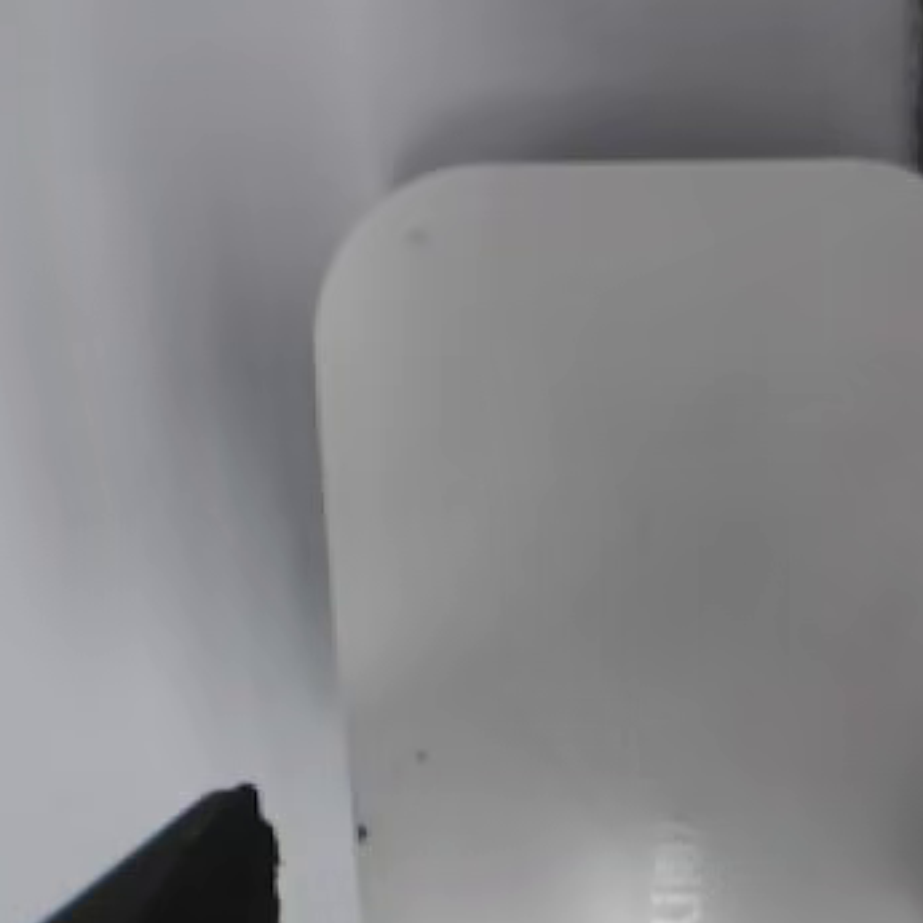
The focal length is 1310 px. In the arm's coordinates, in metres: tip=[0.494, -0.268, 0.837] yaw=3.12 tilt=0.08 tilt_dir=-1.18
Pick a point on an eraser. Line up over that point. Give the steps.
Eraser: at (675, 696)
Going straight down, the gripper lands at: (644, 843)
Gap right in the picture ~ 0.003 m
Gap up in the picture ~ 0.014 m
Picture right, in the arm's axes = (cos(yaw), sin(yaw)) = (cos(3.12), sin(3.12)) = (-1.000, 0.022)
Picture up, in the arm's axes = (-sin(yaw), cos(yaw)) = (-0.022, -1.000)
Move = gap right * picture right + gap up * picture up = 0.003 * (-1.000, 0.022) + 0.014 * (-0.022, -1.000) = (-0.003, -0.014) m
Target = tip + move = (0.494, -0.268) + (-0.003, -0.014) = (0.491, -0.282) m
Length of the move = sqrt((-0.003)**2 + (-0.014)**2) = 0.014 m
Lined up to begin with (within 0.02 m)? 0.014 < 0.02, so yes
